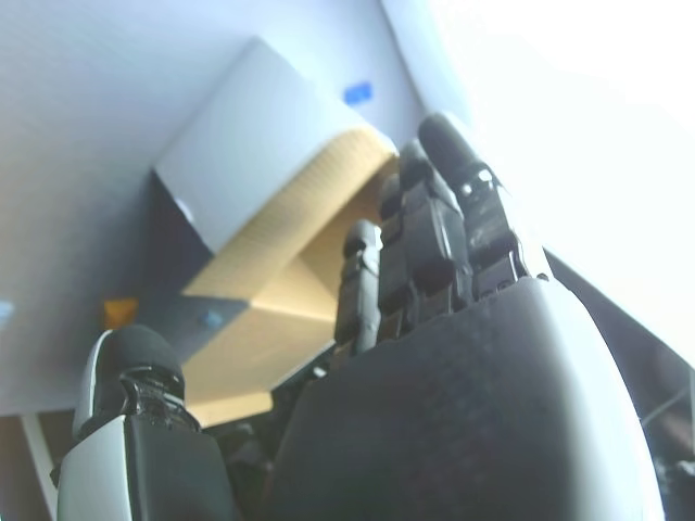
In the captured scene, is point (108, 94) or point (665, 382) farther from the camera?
point (665, 382)

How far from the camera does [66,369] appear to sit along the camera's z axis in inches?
15.98

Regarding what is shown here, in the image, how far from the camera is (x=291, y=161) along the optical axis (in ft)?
0.83

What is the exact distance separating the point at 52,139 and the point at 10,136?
23mm

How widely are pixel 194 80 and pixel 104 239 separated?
0.17 metres

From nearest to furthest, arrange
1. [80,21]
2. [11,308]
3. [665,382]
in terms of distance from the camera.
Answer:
[80,21] → [11,308] → [665,382]

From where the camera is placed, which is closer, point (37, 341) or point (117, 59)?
point (117, 59)

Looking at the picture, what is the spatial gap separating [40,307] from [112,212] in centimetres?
12.2

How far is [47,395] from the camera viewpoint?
1.354ft

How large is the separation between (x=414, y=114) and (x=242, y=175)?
1.006ft

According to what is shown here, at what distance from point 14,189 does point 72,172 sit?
0.04 meters

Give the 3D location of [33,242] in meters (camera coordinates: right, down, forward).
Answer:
(-0.278, -0.028, 0.287)

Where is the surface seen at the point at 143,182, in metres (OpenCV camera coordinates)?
(-0.201, -0.083, 0.314)

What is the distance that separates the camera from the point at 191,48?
0.872 feet

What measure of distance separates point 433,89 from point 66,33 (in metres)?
0.35

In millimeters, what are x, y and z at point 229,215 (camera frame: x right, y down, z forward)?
(-104, -45, 262)

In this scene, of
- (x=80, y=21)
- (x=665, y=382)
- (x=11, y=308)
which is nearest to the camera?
(x=80, y=21)

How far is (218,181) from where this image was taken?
27.3 cm

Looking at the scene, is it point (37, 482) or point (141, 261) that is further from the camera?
point (37, 482)

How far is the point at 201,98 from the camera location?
29.4 cm

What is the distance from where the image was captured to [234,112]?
283 mm

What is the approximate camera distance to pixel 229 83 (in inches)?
11.51

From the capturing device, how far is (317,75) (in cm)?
35.2
